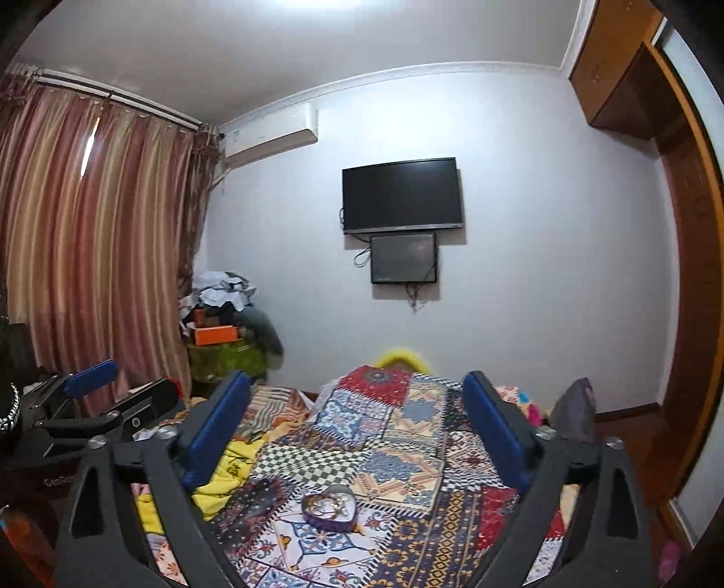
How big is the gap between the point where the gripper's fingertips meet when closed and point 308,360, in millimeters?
1884

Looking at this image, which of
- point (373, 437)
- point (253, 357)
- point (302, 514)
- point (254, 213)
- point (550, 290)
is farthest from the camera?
point (254, 213)

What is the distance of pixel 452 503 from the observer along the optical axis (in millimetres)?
383

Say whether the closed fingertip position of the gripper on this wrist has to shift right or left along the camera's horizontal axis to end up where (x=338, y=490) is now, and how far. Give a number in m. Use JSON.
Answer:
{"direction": "left", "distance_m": 0.029}

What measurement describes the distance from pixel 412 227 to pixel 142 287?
72.85 inches

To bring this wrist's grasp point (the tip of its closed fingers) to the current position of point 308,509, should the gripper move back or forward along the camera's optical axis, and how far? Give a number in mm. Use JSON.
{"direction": "forward", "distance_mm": 253}

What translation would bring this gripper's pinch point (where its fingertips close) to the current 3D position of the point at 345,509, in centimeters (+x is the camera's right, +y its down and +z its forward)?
(-1.4, 33.1, 25.9)

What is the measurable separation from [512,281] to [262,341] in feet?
5.526

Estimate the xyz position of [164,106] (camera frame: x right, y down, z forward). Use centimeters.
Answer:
(-155.5, -159.0, 148.6)

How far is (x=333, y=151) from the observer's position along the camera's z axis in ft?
5.795

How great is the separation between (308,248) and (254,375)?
97.9cm

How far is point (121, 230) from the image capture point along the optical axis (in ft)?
4.561

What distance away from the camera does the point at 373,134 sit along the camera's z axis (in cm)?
165.7

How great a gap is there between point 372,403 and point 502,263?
3.682 ft

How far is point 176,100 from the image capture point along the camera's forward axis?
147.7 cm

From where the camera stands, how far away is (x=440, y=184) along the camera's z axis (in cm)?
147.4

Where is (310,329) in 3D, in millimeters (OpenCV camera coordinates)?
(-297, 211, 1915)

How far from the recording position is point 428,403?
2.897ft

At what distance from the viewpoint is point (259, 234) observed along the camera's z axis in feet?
6.610

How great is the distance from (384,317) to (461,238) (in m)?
0.674

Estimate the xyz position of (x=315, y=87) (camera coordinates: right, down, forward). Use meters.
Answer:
(-0.296, -1.651, 1.708)

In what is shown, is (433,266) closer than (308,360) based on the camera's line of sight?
Yes

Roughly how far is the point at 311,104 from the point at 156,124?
4.263 feet

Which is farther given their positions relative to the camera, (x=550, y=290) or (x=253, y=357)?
(x=253, y=357)

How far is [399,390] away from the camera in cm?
95.6

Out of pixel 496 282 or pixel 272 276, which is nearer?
pixel 496 282

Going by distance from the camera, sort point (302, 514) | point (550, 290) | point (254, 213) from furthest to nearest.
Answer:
point (254, 213) > point (550, 290) > point (302, 514)
